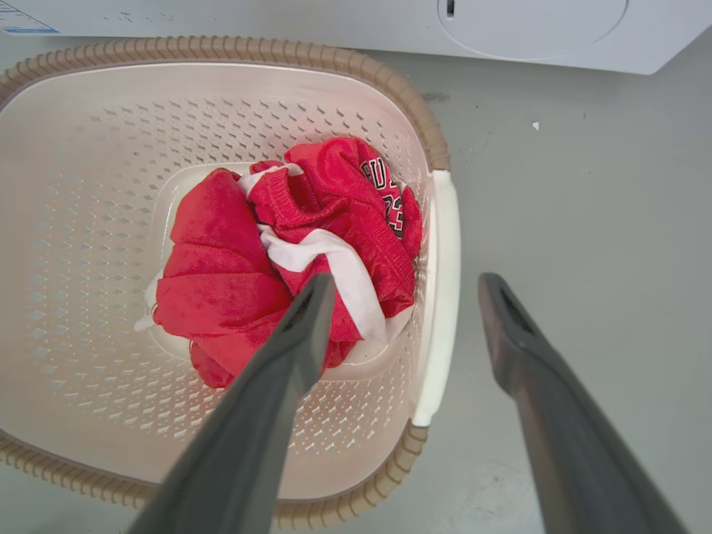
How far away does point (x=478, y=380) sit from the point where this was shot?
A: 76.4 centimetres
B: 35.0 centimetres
B
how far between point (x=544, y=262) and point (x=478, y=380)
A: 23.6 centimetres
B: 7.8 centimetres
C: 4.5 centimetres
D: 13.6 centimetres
D
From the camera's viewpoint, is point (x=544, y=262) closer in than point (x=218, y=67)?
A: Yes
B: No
B
